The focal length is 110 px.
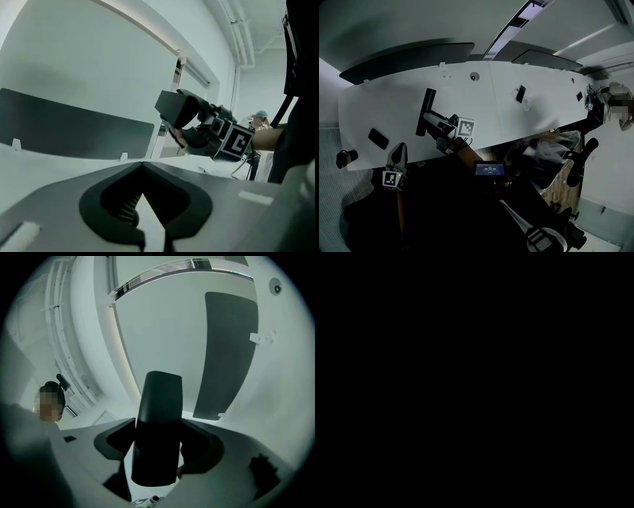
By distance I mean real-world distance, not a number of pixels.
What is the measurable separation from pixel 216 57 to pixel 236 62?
155.1cm

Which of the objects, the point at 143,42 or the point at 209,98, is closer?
the point at 143,42

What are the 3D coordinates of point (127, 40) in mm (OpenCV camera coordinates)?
(-192, -584, 591)

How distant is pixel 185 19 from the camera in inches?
27.95

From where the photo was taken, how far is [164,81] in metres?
0.910

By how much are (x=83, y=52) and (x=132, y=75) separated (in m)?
0.353

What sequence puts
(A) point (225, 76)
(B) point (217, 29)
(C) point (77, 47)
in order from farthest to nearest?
(A) point (225, 76) > (B) point (217, 29) > (C) point (77, 47)

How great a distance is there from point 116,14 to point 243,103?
2935mm

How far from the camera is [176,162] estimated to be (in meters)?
0.844

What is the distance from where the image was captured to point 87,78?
504 millimetres

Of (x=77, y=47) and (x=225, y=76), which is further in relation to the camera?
(x=225, y=76)

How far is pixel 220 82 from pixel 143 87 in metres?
1.342

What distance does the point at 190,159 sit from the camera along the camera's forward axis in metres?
0.979

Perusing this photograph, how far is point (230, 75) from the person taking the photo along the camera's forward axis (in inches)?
73.38

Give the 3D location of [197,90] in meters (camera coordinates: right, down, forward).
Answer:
(0.535, -0.464, 1.371)

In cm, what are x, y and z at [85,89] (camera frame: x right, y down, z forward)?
(-40.9, -20.5, 51.4)

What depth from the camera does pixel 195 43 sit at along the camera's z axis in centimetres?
85.6

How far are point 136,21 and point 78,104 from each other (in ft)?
2.394

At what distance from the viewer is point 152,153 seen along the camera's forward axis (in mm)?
1148

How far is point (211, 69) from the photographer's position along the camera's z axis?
117.8 cm

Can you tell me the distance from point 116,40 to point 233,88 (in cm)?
258.7

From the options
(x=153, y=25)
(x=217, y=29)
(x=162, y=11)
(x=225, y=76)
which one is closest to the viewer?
(x=162, y=11)
